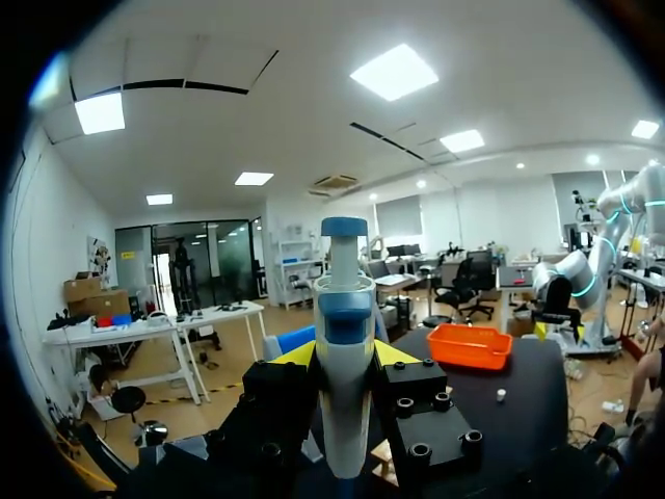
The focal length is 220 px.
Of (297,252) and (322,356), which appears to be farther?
(297,252)

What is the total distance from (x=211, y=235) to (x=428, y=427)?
6.164 meters

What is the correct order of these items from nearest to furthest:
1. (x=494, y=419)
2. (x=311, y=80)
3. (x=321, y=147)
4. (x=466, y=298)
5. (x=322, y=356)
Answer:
(x=322, y=356) → (x=494, y=419) → (x=311, y=80) → (x=466, y=298) → (x=321, y=147)

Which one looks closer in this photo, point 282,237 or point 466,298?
point 466,298

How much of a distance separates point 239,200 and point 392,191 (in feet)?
12.364

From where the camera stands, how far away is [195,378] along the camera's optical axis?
66.89 inches

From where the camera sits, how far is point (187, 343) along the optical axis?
4.360 ft

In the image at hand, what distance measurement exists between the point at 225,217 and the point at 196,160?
3.117 meters

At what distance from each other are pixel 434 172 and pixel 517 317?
3080mm

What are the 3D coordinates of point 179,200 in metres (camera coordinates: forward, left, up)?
(3.692, 3.575, 1.315)

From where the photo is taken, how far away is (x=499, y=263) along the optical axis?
3.262 metres

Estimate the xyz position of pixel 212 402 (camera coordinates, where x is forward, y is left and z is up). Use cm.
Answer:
(135.9, 113.1, -122.7)

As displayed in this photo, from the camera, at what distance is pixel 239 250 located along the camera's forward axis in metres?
5.551

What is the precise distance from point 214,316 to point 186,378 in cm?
63.0

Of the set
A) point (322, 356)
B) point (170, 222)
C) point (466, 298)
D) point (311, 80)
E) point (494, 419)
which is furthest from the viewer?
point (170, 222)

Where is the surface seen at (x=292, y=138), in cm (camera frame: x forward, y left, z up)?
(243.7, 64.7, 153.9)

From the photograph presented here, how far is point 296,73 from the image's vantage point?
1.281 m

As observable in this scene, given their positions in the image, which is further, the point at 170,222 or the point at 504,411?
the point at 170,222

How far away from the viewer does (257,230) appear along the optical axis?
5.880 meters

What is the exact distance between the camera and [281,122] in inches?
79.33

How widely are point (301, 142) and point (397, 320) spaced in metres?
2.717

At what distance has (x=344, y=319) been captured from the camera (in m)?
0.076

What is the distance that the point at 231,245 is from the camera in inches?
212.99
